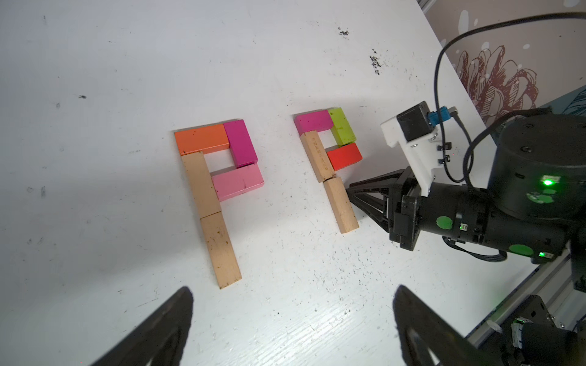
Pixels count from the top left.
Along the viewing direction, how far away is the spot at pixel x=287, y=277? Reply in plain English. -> 25.8 cm or so.
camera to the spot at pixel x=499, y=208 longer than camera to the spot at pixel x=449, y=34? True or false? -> False.
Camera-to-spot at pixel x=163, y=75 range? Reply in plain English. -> About 28.3 cm from the camera.
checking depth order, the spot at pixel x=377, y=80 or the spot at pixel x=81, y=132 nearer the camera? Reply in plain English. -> That's the spot at pixel x=81, y=132.
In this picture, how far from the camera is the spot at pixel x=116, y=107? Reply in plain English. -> It's roughly 25.2 cm from the lens.
